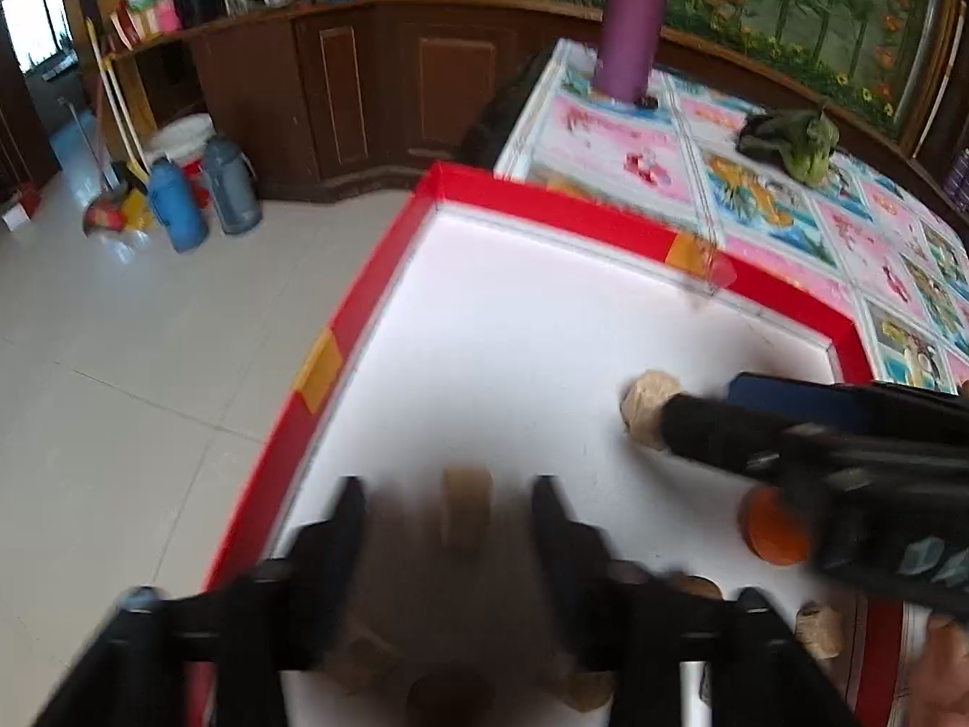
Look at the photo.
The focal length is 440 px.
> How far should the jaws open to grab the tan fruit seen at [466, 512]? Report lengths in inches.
0.5 inches
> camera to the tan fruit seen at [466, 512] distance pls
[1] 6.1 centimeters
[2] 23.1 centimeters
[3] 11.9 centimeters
3
